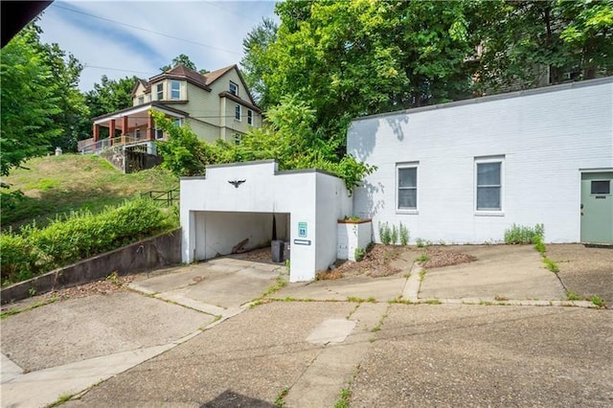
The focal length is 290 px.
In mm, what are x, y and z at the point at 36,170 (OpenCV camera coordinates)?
(-18256, -2302, 19797)

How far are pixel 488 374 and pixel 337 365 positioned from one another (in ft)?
5.35

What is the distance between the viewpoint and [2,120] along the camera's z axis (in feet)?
34.4

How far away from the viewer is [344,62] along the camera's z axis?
12.2m

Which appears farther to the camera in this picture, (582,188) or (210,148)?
(210,148)

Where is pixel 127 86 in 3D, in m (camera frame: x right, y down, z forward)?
(-24.09, -15.83, 39.44)

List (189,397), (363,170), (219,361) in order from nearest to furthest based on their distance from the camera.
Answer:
(189,397), (219,361), (363,170)

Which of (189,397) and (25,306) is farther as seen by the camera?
(25,306)

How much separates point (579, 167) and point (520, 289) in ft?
16.0

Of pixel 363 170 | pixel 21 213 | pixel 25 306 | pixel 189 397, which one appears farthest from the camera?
pixel 21 213

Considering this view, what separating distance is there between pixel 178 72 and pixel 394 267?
82.0ft

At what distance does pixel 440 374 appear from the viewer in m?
3.16

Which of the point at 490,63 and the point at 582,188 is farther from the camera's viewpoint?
the point at 490,63

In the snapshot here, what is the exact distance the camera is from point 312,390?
10.2 ft

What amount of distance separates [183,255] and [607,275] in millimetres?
11469

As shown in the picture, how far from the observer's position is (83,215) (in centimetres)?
918

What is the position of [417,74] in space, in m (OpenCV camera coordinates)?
(5.02, -5.89, 13.27)

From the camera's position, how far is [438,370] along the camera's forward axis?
10.7ft

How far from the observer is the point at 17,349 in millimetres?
4902

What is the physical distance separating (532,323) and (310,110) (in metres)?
9.71

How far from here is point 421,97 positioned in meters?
14.1

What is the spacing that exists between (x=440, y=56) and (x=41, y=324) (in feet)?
50.3

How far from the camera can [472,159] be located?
9133 millimetres
